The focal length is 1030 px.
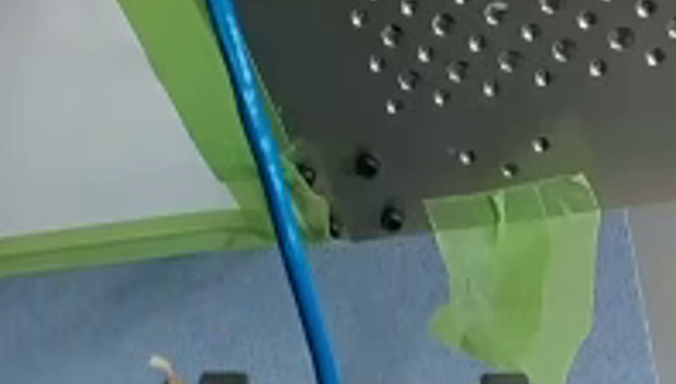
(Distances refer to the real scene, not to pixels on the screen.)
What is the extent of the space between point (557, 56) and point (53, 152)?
227 mm

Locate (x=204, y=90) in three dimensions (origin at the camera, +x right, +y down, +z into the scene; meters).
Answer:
(-0.054, -0.041, 0.426)

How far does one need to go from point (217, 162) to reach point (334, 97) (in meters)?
0.07

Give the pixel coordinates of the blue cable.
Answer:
(245, 97)

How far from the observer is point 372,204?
444 millimetres

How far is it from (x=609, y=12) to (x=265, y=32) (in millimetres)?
127

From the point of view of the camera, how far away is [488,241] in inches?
17.38

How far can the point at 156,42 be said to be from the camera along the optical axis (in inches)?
16.37

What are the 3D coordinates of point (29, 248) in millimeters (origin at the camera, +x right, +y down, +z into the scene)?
(-156, 29, 524)

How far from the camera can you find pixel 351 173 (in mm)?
437

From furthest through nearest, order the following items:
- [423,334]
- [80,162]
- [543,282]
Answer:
[423,334] → [80,162] → [543,282]

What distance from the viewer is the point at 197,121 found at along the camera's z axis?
1.439 ft

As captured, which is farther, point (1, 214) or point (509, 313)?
point (1, 214)

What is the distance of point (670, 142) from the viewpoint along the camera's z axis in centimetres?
39.2

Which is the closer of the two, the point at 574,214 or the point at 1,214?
the point at 574,214

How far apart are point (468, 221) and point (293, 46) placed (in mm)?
105

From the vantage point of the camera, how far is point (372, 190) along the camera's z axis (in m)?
0.44

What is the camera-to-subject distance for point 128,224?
0.50 meters
